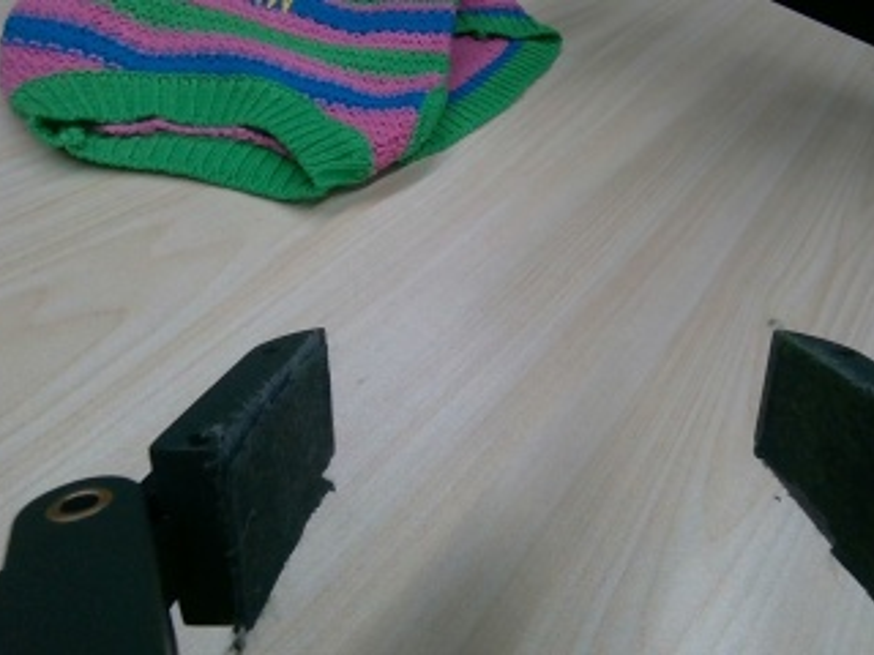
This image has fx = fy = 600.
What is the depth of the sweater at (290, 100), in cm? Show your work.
Real size ≈ 19.2 cm
Endpoints: (9, 100), (514, 100)
Size in the image = 514 − 9 = 505 px
Distance = focal length × real size ÷ size in the image = 600 × 19.2 ÷ 505 = 22.8 cm
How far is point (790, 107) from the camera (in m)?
0.32
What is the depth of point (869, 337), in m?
0.22
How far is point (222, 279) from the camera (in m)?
0.18
